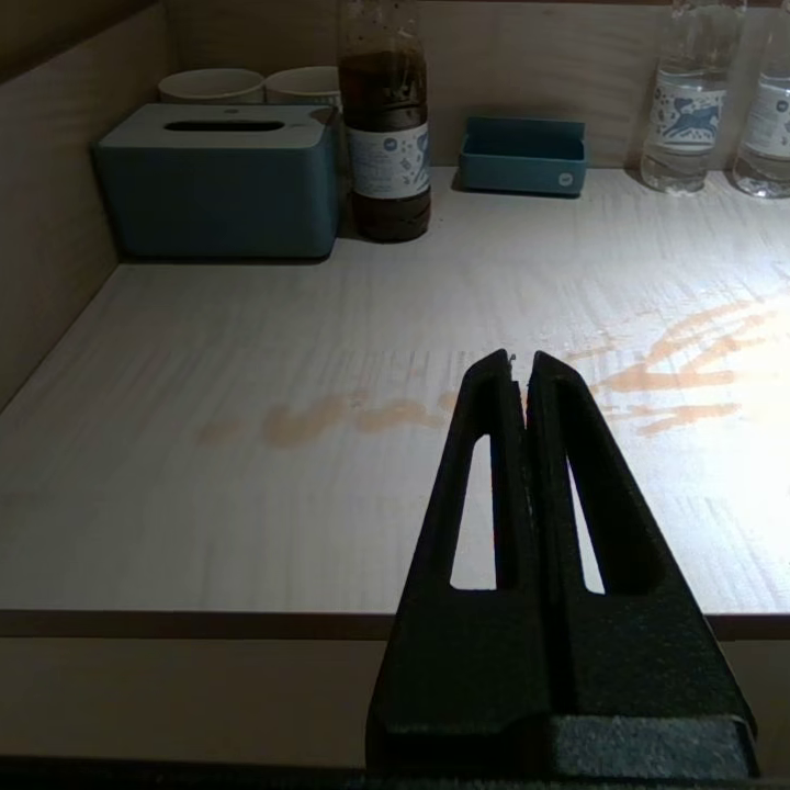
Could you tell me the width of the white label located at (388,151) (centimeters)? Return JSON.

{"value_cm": 5.4}

